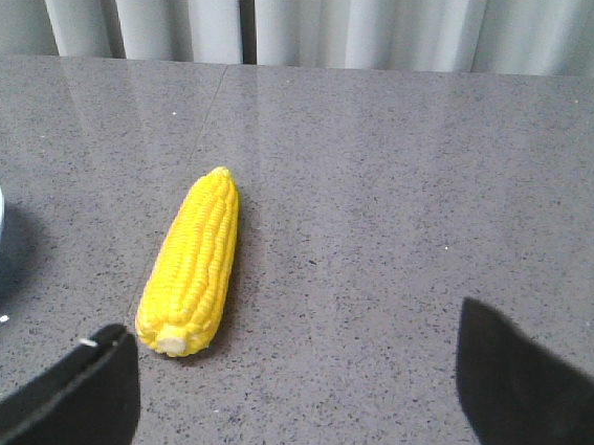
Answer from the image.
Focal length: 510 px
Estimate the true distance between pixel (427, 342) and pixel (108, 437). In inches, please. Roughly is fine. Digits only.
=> 11
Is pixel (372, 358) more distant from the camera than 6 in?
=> yes
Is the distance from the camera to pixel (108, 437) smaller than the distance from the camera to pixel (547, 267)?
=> yes
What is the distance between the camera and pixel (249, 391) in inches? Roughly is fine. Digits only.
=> 12
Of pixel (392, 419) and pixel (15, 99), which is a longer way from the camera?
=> pixel (15, 99)
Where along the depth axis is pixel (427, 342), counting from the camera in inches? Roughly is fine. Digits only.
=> 13
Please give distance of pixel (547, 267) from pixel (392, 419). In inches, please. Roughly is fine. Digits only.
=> 7
